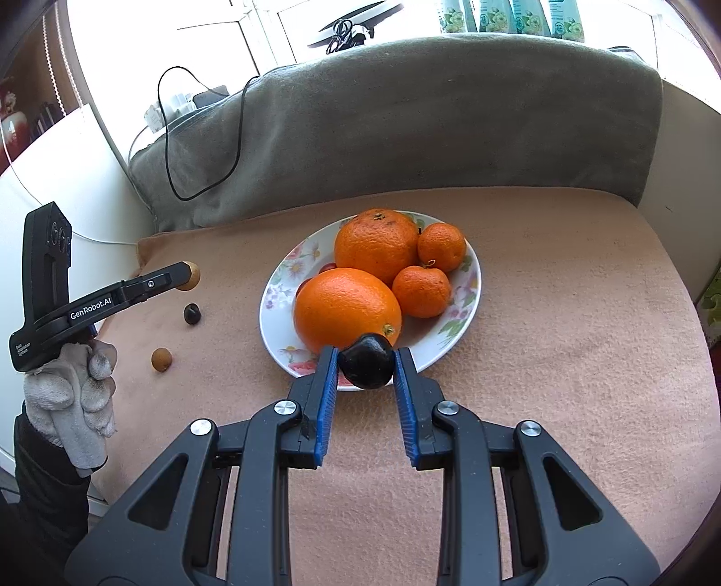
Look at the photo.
Q1. Going by depth from the camera, is pixel <536, 334> the nearer one relative to pixel <480, 207>?
A1. yes

Q2. Going by depth from the camera, is pixel <543, 273> the nearer one relative to pixel <435, 153>?
A2. yes

Q3. Under 40 centimeters from the camera, pixel <342, 262>?
A3. yes

Q4. Depth of pixel <400, 52> from the viewer?
A4. Close to 19 centimeters.

